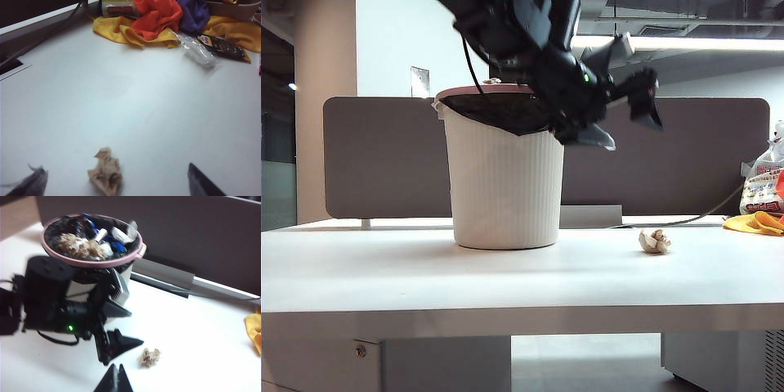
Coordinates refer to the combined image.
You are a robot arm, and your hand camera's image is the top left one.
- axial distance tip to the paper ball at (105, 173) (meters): 0.103
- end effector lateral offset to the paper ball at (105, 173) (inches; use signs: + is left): 1.1
